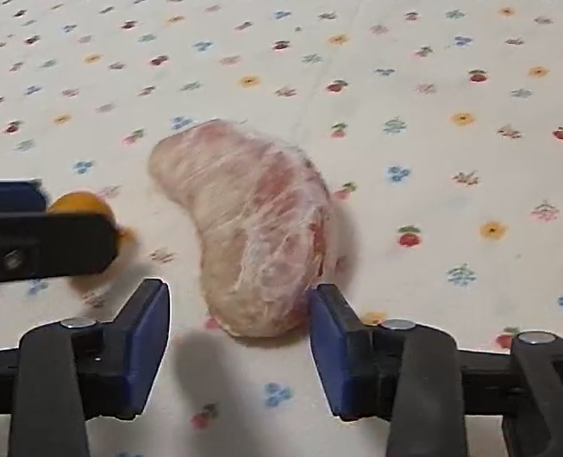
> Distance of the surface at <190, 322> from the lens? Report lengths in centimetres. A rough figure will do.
19
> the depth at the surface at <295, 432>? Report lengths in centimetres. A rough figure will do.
16
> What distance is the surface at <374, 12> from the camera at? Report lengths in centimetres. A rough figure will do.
29
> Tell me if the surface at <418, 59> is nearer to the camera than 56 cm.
yes
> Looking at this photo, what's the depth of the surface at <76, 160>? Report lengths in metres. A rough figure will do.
0.25
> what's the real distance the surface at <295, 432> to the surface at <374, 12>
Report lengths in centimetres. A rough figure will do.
21
